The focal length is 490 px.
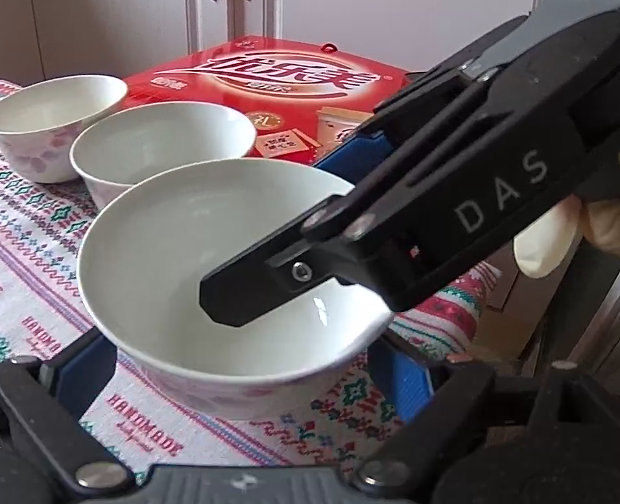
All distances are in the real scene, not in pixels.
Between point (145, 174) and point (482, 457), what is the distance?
0.934 feet

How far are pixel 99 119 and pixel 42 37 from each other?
1.03 metres

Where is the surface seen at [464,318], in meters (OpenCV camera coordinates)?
(0.082, 0.035, 0.243)

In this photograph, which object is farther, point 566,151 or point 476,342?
point 476,342

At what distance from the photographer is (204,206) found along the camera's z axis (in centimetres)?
19.2

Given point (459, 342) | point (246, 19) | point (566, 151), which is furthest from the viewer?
point (246, 19)

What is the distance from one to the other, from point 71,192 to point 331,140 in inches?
8.79

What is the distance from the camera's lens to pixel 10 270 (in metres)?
0.24

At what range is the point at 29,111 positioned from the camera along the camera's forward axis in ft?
1.06

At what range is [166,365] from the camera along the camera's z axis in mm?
111

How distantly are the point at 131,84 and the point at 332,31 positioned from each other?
1.183 feet

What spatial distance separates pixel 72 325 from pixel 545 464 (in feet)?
0.72

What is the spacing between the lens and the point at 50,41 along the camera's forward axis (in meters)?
1.01

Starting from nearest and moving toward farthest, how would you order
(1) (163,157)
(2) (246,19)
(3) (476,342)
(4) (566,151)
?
(4) (566,151) < (1) (163,157) < (2) (246,19) < (3) (476,342)

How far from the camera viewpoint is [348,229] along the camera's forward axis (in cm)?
10.2

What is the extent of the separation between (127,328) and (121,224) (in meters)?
0.04

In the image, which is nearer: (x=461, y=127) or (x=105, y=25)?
(x=461, y=127)

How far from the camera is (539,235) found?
0.466ft

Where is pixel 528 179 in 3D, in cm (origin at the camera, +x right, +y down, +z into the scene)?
(4.3, -1.3, 8.7)

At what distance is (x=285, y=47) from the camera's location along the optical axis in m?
0.61

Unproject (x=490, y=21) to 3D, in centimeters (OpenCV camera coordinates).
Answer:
(26.2, -31.3, 58.7)

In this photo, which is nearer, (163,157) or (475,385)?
(475,385)

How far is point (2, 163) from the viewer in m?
0.33
